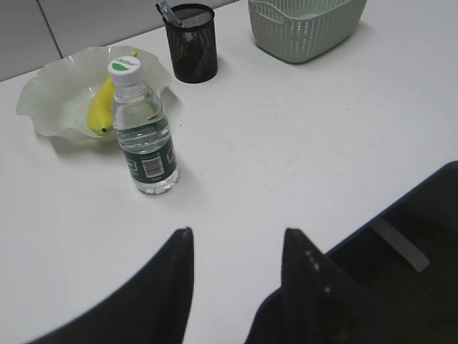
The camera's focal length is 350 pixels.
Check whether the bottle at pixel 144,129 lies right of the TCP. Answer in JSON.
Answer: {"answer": false}
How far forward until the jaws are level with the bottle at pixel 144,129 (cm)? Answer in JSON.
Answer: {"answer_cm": 24.2}
